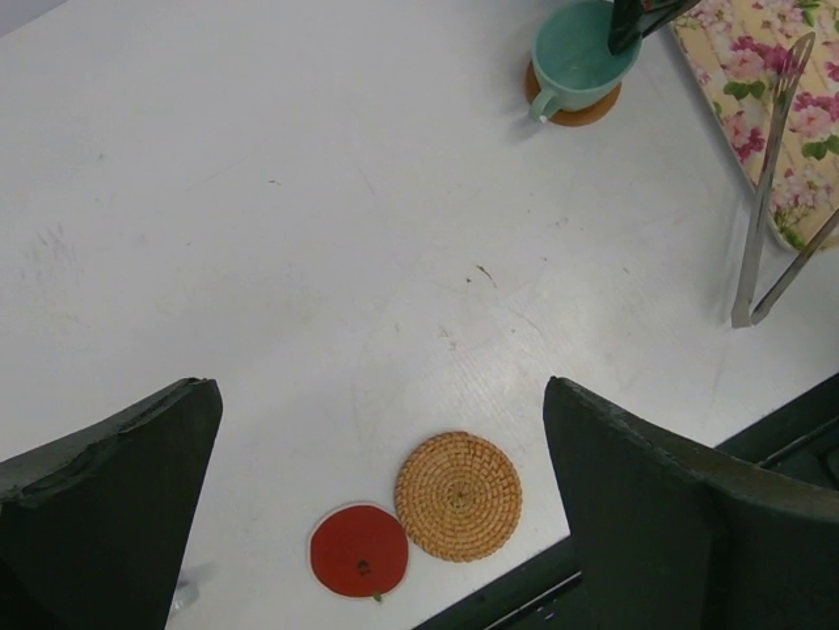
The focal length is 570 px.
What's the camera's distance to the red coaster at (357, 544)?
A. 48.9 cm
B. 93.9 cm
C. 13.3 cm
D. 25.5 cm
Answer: A.
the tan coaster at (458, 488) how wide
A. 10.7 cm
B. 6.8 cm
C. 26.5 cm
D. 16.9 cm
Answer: A.
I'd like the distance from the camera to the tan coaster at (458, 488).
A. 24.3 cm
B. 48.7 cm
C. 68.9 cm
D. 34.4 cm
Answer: B.
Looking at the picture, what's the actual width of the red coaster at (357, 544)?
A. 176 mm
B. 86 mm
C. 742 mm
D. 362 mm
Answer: B.
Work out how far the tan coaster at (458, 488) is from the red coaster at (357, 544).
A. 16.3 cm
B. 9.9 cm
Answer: B.
